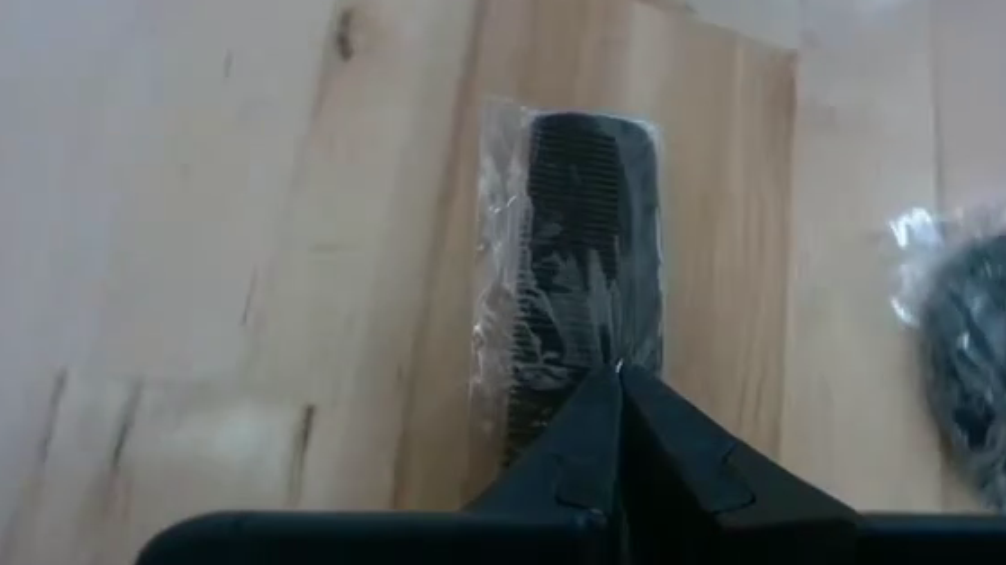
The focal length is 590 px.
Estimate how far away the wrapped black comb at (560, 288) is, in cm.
10.9
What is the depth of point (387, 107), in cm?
10.0
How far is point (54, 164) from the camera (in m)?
0.08
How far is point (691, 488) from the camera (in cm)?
6.3
